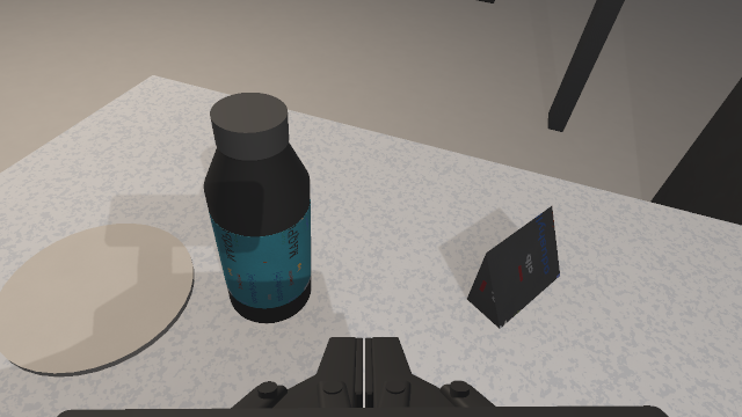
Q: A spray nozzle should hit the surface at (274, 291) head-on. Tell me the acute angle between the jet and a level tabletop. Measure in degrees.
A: 0°
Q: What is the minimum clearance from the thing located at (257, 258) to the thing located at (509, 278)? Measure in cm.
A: 9.3 cm
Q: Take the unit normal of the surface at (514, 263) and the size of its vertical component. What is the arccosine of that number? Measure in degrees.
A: 60°
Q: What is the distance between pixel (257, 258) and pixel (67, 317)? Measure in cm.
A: 11.4 cm
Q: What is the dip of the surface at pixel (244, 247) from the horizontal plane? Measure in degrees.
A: 90°
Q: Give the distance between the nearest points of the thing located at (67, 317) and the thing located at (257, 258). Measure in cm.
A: 2.1 cm
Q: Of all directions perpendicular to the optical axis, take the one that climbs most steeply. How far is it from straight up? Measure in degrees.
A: 44°
